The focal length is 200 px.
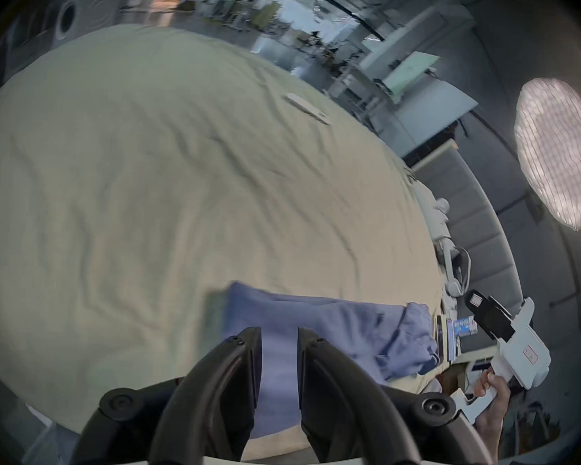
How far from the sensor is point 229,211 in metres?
0.228

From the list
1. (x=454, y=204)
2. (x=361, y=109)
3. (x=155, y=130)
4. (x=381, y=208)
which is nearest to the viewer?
(x=155, y=130)

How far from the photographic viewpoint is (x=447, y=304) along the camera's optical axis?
537 millimetres

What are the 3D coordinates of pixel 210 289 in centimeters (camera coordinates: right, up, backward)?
(-7.8, -5.5, -17.6)

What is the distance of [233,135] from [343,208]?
0.245 meters

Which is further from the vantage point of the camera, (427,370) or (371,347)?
(427,370)

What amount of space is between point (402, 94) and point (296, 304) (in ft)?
14.713

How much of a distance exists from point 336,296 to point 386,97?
3.593 metres

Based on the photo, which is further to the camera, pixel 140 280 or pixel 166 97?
pixel 166 97

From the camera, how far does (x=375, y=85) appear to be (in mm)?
2330

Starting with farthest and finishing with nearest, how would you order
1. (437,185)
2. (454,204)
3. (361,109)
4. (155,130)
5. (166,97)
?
(361,109) → (437,185) → (454,204) → (166,97) → (155,130)

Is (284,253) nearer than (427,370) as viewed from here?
Yes

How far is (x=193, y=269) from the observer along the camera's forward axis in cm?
17.4

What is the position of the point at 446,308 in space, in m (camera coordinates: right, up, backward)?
(0.571, -0.264, -0.527)

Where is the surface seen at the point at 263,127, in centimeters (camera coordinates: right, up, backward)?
(-5.3, 21.1, -35.5)

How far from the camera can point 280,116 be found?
1.371 ft

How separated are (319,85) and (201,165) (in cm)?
401.6

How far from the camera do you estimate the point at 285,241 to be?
25.7 cm

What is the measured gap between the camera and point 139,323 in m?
0.122

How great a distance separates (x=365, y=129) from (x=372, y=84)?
2444 millimetres

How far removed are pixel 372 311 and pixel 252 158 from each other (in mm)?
286

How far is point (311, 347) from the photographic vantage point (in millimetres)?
78

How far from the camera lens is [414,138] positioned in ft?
7.858
